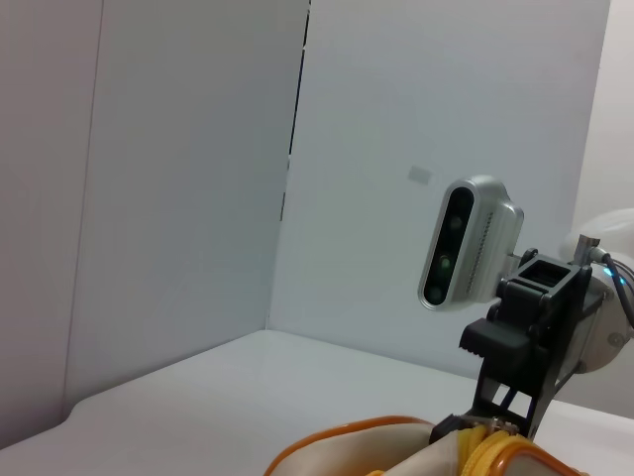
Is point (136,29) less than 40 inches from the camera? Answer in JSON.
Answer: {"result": true}
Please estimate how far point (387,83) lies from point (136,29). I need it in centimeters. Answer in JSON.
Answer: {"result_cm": 40.1}
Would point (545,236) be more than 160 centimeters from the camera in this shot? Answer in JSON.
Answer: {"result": false}
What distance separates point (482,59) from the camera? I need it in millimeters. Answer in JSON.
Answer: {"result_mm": 832}
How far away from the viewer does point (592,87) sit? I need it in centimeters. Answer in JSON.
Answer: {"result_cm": 78.1}
